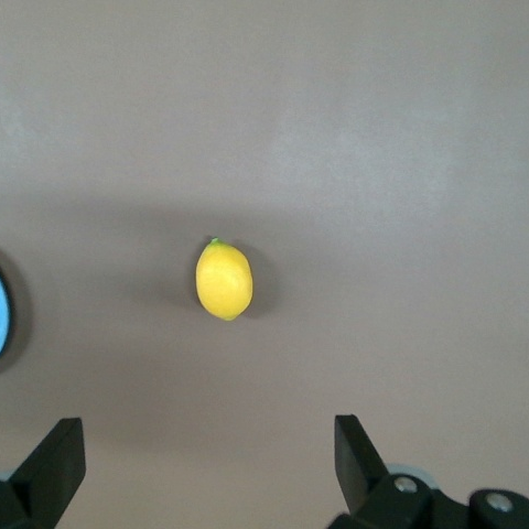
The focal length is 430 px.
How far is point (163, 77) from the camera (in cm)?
47.0
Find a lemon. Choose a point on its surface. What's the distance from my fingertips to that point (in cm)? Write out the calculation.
Where the fingertips would meet: at (210, 421), depth: about 16.4 cm
Lemon: at (225, 280), depth: about 44.0 cm
Forward = object depth - fingertip depth = 44.0 - 16.4 = 27.6 cm
Right of the fingertips: about -0.3 cm
Down from the fingertips: about -4.5 cm
Distance = sqrt(forward^2 + right^2 + down^2) = sqrt(27.6^2 + (-0.3)^2 + (-4.5)^2) = 28.0 cm
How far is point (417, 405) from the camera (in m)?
0.50
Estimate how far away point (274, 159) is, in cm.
47.4
